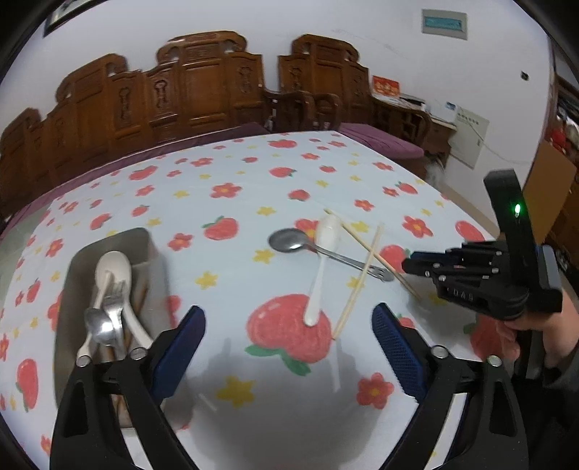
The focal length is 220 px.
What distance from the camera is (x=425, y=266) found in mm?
197

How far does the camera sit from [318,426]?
132 mm

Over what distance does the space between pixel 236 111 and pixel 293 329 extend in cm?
124.7

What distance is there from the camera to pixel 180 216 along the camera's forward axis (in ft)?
1.038

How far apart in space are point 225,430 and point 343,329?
0.466ft

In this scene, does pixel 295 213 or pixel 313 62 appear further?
pixel 313 62

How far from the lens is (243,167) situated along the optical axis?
1.464ft

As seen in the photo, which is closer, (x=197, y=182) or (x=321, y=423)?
(x=321, y=423)

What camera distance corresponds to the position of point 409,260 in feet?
0.725

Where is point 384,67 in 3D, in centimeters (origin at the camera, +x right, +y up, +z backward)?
(74.4, 140.2, -119.7)

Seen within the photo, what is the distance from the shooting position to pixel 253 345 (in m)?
0.184

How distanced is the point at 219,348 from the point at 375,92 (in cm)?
182.7

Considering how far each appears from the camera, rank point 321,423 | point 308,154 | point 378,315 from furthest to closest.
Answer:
1. point 308,154
2. point 321,423
3. point 378,315

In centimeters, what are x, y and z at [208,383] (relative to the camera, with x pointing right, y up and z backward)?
(-6.8, -11.7, -15.4)

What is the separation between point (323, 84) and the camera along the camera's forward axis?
1164 mm

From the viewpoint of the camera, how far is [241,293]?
225 mm

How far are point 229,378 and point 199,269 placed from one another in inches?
5.17
